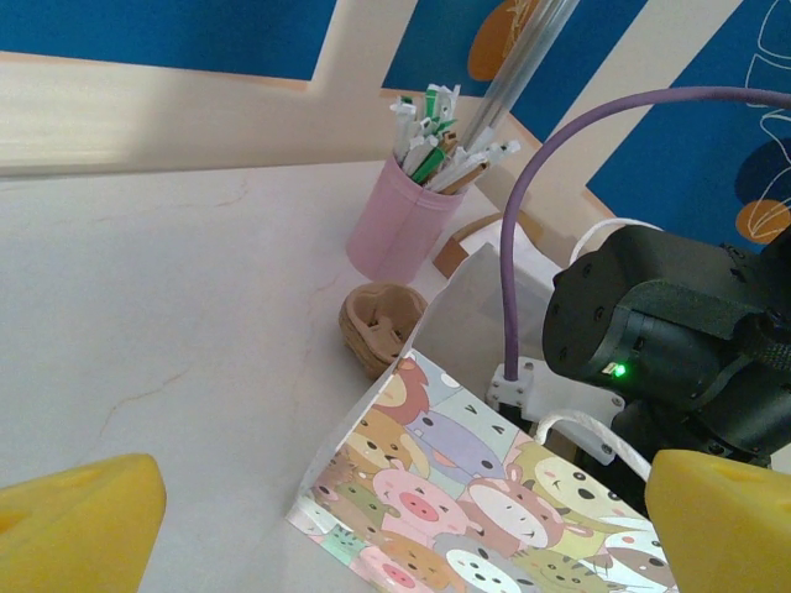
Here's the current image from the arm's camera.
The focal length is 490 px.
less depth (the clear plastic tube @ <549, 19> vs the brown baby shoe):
the brown baby shoe
